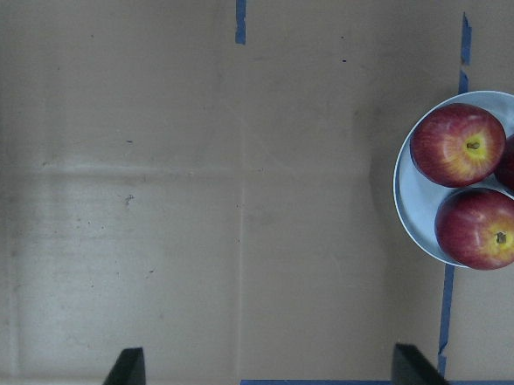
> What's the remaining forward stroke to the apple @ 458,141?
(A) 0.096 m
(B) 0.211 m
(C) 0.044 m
(B) 0.211 m
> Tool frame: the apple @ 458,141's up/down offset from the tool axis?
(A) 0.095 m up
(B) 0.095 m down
(A) 0.095 m up
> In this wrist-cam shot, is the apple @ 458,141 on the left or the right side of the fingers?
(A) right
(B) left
(A) right
